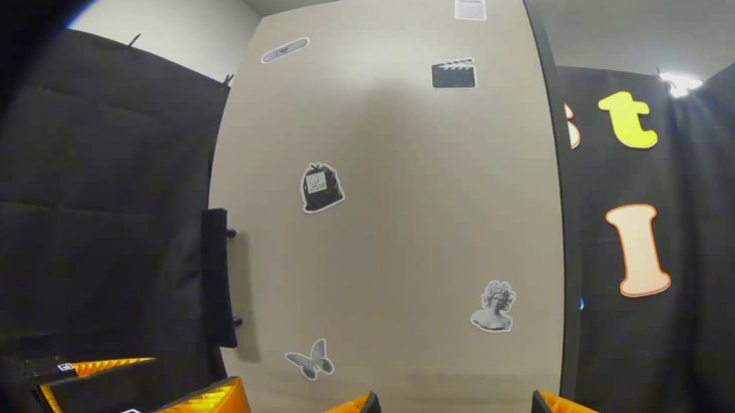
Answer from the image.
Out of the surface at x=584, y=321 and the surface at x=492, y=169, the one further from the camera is the surface at x=584, y=321.
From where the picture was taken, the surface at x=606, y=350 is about 0.56 m away.
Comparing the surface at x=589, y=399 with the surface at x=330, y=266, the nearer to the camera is the surface at x=330, y=266.
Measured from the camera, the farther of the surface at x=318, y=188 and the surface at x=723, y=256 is the surface at x=723, y=256.
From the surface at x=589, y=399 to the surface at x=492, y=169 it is 0.78 m.
